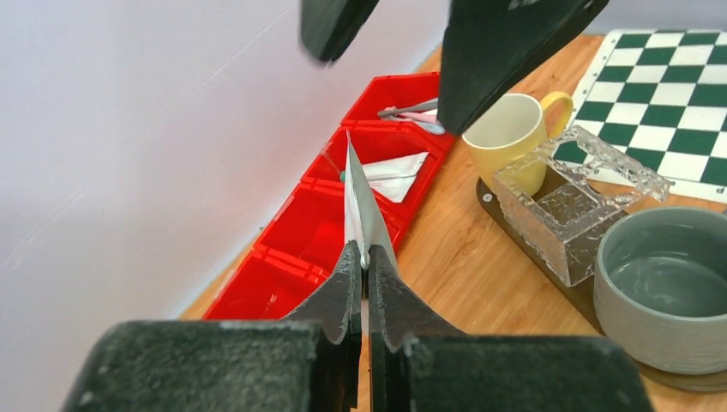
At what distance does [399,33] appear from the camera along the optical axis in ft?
2.416

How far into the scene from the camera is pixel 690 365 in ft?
0.853

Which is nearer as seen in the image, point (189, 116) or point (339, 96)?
point (189, 116)

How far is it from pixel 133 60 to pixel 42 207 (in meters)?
0.227

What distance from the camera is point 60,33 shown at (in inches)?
17.26

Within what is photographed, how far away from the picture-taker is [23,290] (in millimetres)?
500

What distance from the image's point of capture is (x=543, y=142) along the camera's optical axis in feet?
1.196

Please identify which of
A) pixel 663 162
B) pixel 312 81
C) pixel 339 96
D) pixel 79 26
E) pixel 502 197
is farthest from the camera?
pixel 339 96

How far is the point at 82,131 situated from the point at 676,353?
2.180 feet

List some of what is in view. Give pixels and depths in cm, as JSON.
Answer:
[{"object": "toothbrush", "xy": [417, 107], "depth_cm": 59.7}, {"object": "white toothpaste", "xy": [363, 202], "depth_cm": 14.9}]

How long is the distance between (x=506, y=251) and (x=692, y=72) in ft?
1.084

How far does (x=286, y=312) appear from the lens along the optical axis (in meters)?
0.520

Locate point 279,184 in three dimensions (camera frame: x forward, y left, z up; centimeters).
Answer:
(68.5, 16.8, 4.6)

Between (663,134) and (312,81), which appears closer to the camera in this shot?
(663,134)

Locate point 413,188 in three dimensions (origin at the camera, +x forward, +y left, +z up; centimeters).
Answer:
(50.0, -5.8, 2.9)

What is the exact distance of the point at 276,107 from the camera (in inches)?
24.88

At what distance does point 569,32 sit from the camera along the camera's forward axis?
0.475 feet

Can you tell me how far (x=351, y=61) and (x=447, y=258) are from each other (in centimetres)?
43.0
